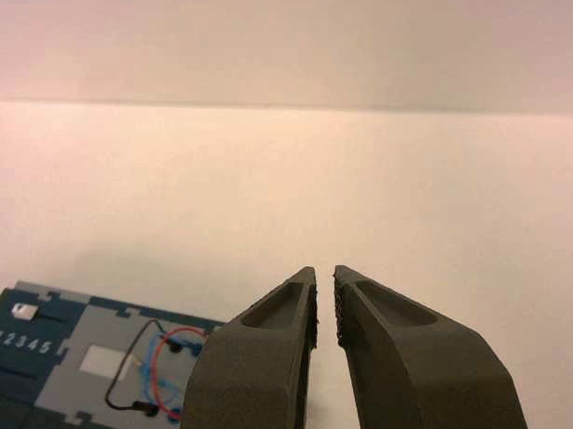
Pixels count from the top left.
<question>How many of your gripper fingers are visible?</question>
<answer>Two of my gripper fingers are visible.</answer>
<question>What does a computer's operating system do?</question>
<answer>It manages the computer's hardware and lets other programs run on it.</answer>
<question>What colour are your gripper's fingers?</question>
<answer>Dark grey, almost black</answer>
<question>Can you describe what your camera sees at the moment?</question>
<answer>I see a mostly bare, pale surface with my dark gripper fingers reaching in from the bottom. At the lower left is part of a grey and dark board with printed numbers, a pale square and some black, red and blue cables.</answer>
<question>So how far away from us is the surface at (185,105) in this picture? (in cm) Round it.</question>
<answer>71</answer>
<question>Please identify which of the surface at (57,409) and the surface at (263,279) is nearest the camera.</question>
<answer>surface at (57,409)</answer>
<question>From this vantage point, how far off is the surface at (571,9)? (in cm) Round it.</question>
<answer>44</answer>
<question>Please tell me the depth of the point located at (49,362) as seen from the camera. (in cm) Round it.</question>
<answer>39</answer>
